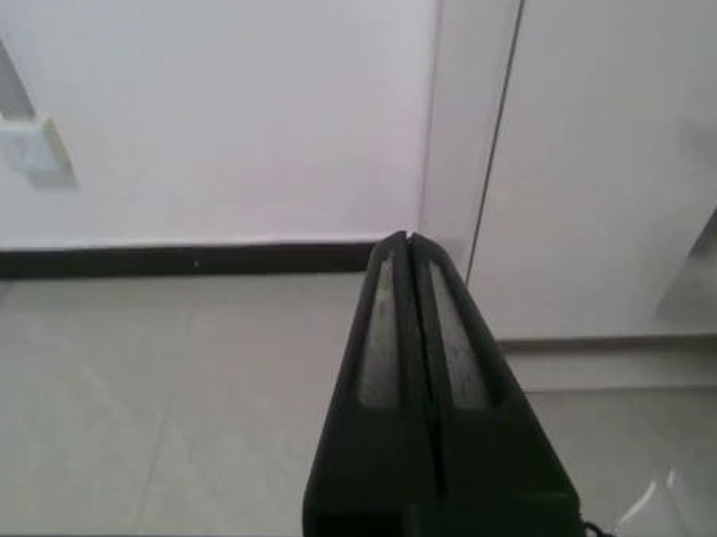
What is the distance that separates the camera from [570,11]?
0.402m

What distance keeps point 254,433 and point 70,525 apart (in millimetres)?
244

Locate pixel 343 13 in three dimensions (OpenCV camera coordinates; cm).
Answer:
(-2.0, -32.7, 66.2)

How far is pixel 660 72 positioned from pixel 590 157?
91 millimetres

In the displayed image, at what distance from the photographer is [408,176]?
2.697 feet

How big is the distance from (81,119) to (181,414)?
445 mm

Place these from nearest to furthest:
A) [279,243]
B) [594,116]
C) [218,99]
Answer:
[594,116] → [218,99] → [279,243]

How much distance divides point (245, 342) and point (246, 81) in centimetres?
39.7

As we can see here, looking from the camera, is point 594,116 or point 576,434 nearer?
point 594,116

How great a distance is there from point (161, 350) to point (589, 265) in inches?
25.14

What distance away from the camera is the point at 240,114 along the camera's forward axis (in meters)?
0.743

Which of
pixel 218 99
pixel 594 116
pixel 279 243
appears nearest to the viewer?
pixel 594 116

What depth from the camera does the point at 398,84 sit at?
723 mm

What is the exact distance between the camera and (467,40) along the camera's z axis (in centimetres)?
51.5

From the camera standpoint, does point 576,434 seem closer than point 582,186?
No

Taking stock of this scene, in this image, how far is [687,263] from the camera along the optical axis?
0.763m

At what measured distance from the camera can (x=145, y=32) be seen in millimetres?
666

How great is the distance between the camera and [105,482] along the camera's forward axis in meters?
0.681

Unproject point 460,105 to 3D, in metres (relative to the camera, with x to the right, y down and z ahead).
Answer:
(0.110, -0.176, 0.557)

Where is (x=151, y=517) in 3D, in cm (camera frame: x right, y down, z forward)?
(-26.2, 31.5, 65.0)

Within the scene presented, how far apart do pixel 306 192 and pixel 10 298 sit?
0.547 metres

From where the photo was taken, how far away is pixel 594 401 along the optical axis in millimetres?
773
